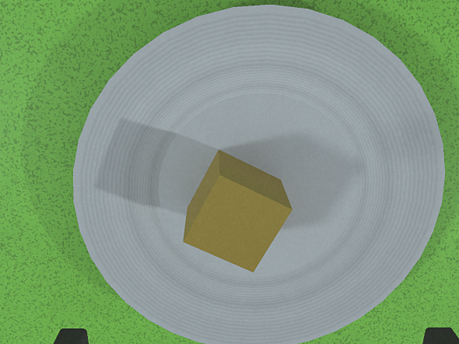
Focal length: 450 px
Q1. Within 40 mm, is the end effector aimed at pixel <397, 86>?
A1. no

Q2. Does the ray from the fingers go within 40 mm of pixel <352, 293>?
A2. no

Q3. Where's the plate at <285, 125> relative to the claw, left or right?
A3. right

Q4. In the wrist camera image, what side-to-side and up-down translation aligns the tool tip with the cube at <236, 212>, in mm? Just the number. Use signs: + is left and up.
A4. (+4, +2)

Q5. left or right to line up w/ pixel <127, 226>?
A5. left

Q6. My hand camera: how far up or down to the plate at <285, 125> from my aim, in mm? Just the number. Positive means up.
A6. +32

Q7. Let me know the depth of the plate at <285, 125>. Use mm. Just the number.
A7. 222

